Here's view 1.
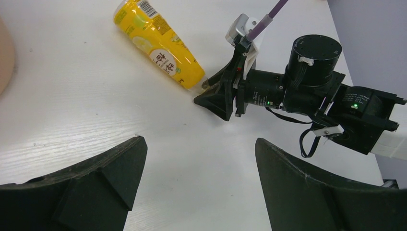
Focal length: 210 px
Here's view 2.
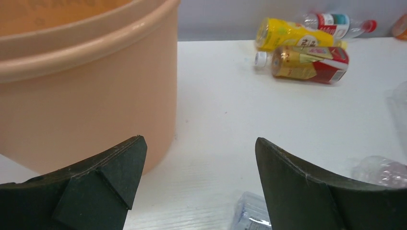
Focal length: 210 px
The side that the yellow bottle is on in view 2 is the right.
